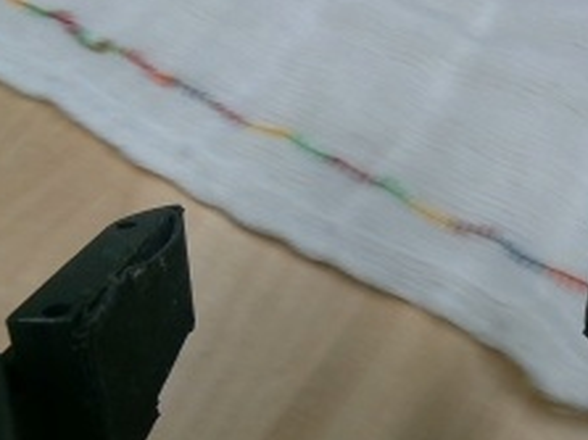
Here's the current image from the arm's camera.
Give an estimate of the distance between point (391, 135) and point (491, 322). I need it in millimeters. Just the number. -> 62
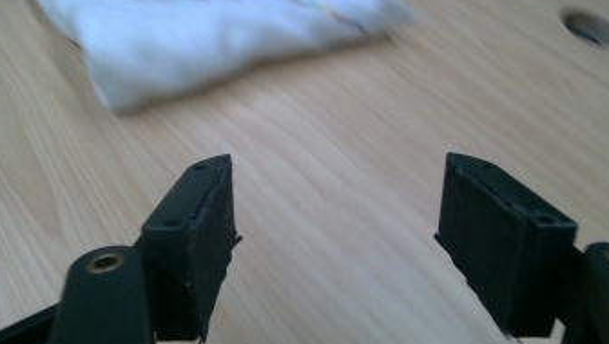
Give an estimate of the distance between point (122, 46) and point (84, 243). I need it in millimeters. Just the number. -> 101
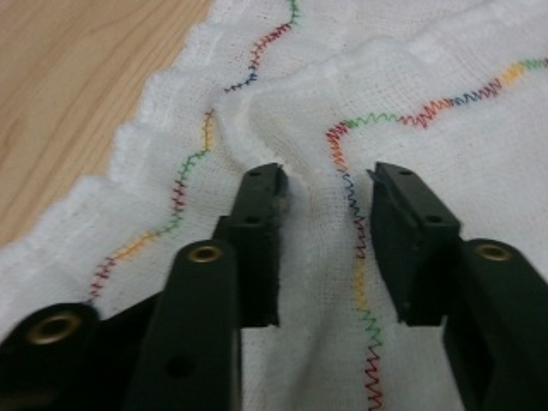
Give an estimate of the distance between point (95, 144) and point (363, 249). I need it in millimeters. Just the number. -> 100
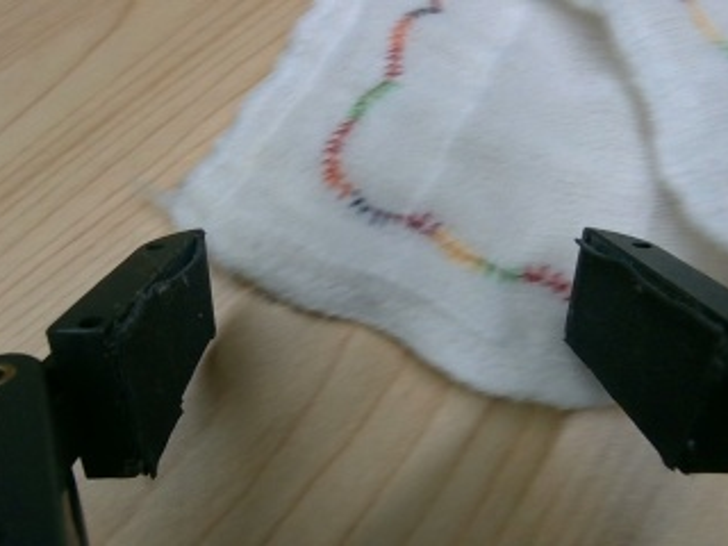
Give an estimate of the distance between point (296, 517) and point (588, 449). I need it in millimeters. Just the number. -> 58
